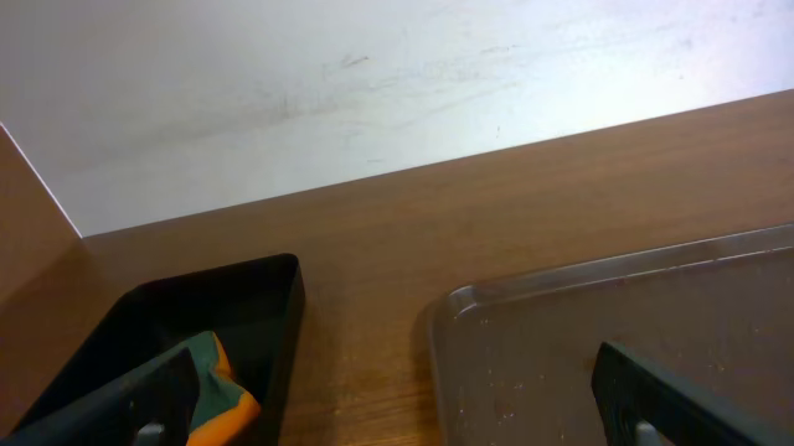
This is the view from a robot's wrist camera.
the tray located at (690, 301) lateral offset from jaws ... 0.22 m to the right.
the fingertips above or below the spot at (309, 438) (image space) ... Above.
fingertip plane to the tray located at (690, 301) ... 0.17 m.
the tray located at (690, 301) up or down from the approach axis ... Down.
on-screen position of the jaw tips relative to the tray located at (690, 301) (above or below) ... Below.
